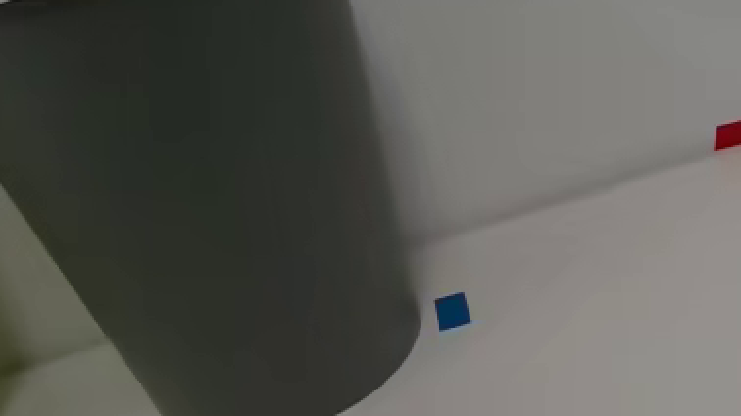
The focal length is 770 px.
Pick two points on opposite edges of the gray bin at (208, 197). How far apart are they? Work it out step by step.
Physical size ≈ 16.7 cm
Opposite edges: (36, 234), (383, 154)
Apparent size = √((383 - 36)² + (234 - 154)²) = 356 px
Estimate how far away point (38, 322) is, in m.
0.53
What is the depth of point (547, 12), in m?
0.50
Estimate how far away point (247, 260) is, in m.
0.34
